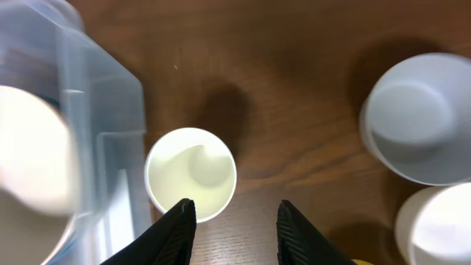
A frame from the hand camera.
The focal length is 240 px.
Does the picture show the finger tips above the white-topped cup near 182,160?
No.
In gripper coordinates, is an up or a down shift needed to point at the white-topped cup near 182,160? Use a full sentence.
In the gripper frame, pointing straight at the white-topped cup near 182,160 requires the gripper to move down.
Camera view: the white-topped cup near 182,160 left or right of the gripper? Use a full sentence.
In the photo, the white-topped cup near 182,160 is found to the left of the gripper.
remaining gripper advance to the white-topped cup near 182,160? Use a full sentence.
In the gripper's forward direction, the gap from the tips to the white-topped cup near 182,160 measures 13.4 centimeters.
